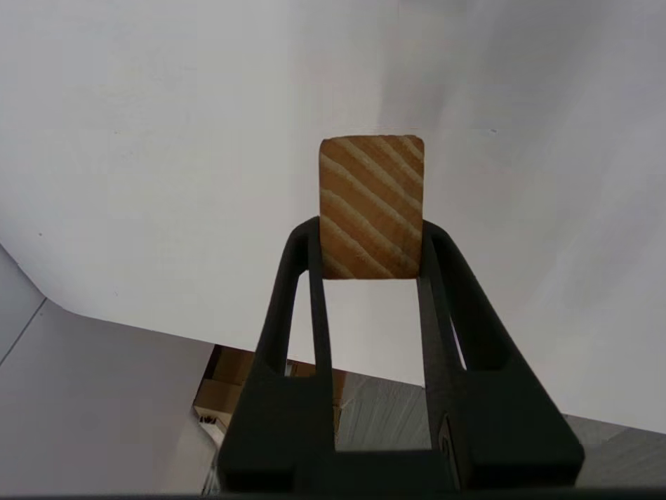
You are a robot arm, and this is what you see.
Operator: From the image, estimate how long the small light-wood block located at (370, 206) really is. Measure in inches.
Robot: 1.4
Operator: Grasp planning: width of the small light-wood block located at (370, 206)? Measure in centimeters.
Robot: 2.5
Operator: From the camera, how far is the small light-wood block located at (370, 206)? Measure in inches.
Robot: 4.3
